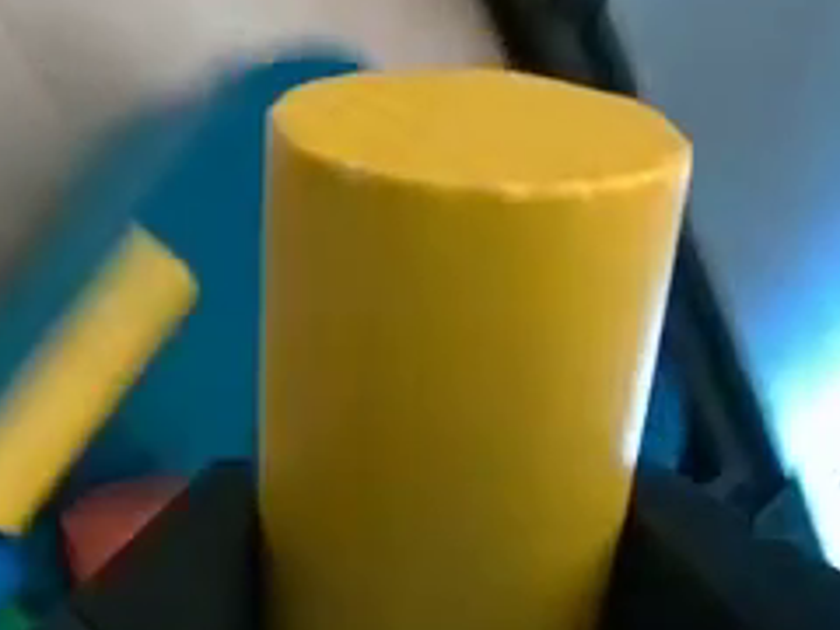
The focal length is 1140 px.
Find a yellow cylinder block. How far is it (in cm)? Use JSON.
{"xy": [477, 187], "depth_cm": 7.2}
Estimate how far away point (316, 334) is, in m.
0.081
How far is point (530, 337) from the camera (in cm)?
7.6
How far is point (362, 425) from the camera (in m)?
0.081
